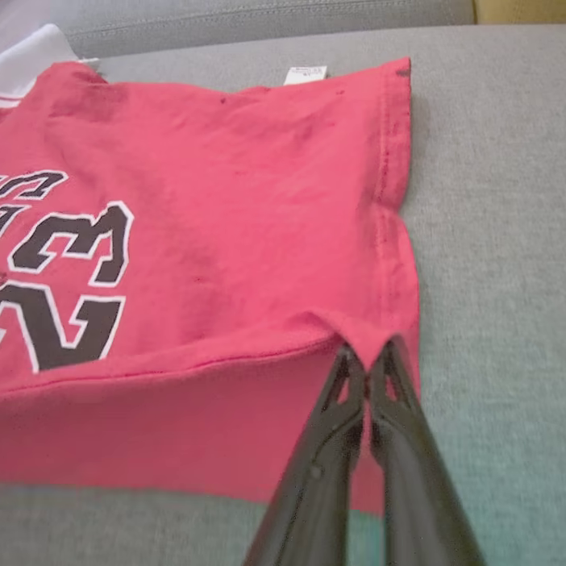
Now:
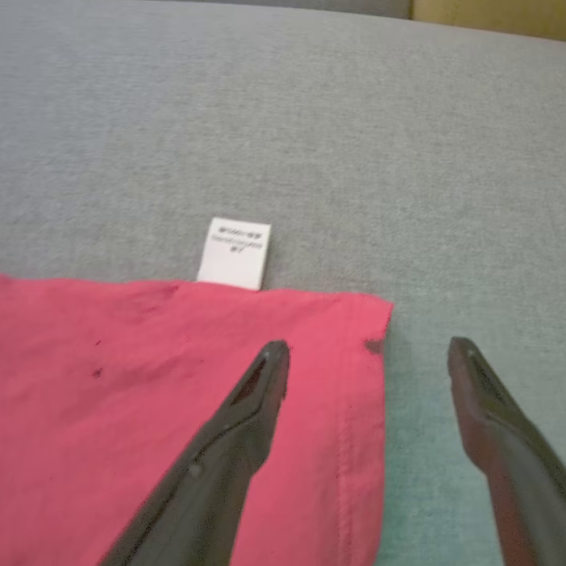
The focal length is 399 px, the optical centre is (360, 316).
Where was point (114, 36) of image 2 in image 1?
[243, 57]
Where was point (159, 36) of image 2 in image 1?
[277, 52]
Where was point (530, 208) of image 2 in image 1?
out of view
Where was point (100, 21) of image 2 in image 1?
[231, 49]
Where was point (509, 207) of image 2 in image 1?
out of view
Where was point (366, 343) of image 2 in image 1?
moved
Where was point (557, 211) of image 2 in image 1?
out of view
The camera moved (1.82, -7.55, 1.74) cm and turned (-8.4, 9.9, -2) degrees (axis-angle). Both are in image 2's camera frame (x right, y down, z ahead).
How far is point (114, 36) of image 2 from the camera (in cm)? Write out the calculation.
Match in image 1: (243, 57)
Lens distortion: too large to triangulate
Estimated depth ~ 23.7 cm
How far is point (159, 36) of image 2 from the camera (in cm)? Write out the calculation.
Match in image 1: (277, 52)
Lens distortion: too large to triangulate
Estimated depth ~ 23.8 cm
